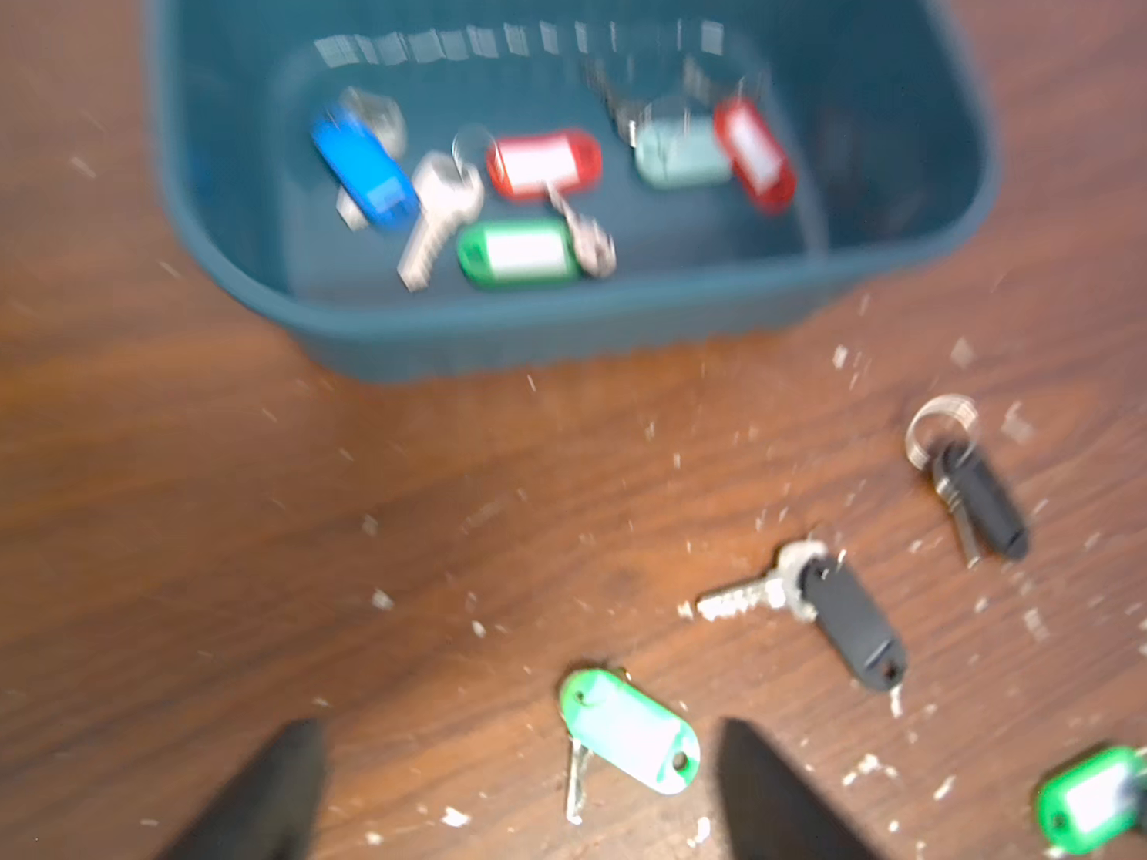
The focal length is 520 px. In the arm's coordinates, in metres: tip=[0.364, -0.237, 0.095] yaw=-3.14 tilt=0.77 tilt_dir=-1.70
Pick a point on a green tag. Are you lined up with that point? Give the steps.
Green tag: pixel (617, 720)
Spot straight below the gripper: (477, 672)
Offset right in the image ≈ 0.044 m
Offset up in the image ≈ -0.013 m
Image right, in the arm's axes = (cos(yaw), sin(yaw)) = (cos(-3.14), sin(-3.14)) = (-1.000, -0.002)
Image up, in the arm's axes = (-sin(yaw), cos(yaw)) = (0.002, -1.000)
Move = offset right × image right + offset up × image up = 0.044 × (-1.000, -0.002) + (-0.013) × (0.002, -1.000) = (-0.044, 0.013) m
Goal = tip + move = (0.364, -0.237) + (-0.044, 0.013) = (0.320, -0.224) m
Length of the move = √((-0.044)² + 0.013²) = 0.046 m
Lined up (within 0.02 m)? 0.046 ≥ 0.02, so no
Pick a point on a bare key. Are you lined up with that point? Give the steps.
Bare key: pixel (448, 183)
Spot straight below the gripper: (477, 672)
Offset right in the image ≈ -0.016 m
Offset up in the image ≈ 0.173 m
Image right, in the arm's axes = (cos(yaw), sin(yaw)) = (cos(-3.14), sin(-3.14)) = (-1.000, -0.002)
Image up, in the arm's axes = (-sin(yaw), cos(yaw)) = (0.002, -1.000)
Move = offset right × image right + offset up × image up = -0.016 × (-1.000, -0.002) + 0.173 × (0.002, -1.000) = (0.016, -0.173) m
Goal = tip + move = (0.364, -0.237) + (0.016, -0.173) = (0.380, -0.410) m
Length of the move = √(0.016² + (-0.173)²) = 0.174 m
Lined up (within 0.02 m)? 0.174 ≥ 0.02, so no
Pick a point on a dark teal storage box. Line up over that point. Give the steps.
Dark teal storage box: pixel (453, 23)
Spot straight below the gripper: (477, 672)
Offset right in the image ≈ -0.016 m
Offset up in the image ≈ 0.242 m
Image right, in the arm's axes = (cos(yaw), sin(yaw)) = (cos(-3.14), sin(-3.14)) = (-1.000, -0.002)
Image up, in the arm's axes = (-sin(yaw), cos(yaw)) = (0.002, -1.000)
Move = offset right × image right + offset up × image up = -0.016 × (-1.000, -0.002) + 0.242 × (0.002, -1.000) = (0.016, -0.242) m
Goal = tip + move = (0.364, -0.237) + (0.016, -0.242) = (0.380, -0.479) m
Length of the move = √(0.016² + (-0.242)²) = 0.243 m
Lined up before moving (within 0.02 m)? 0.243 ≥ 0.02, so no
